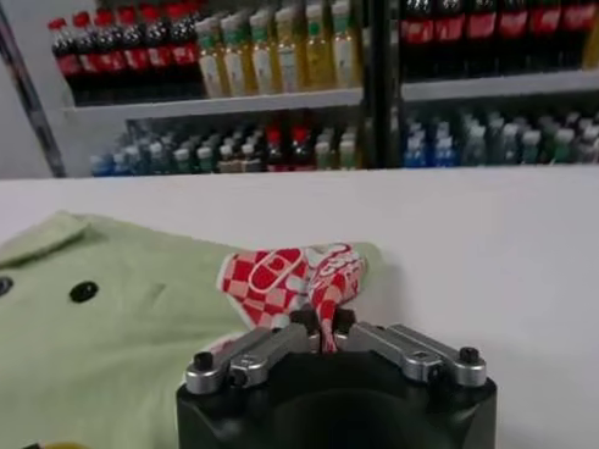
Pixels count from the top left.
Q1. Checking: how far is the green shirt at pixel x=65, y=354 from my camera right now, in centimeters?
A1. 23.0 centimeters

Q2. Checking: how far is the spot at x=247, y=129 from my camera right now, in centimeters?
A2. 133.7 centimeters

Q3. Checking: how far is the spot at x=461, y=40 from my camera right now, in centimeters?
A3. 96.8 centimeters

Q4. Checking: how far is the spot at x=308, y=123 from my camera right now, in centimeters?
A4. 126.9 centimeters

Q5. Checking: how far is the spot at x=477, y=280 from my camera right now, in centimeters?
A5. 23.7 centimeters

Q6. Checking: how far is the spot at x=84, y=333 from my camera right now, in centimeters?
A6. 24.3 centimeters

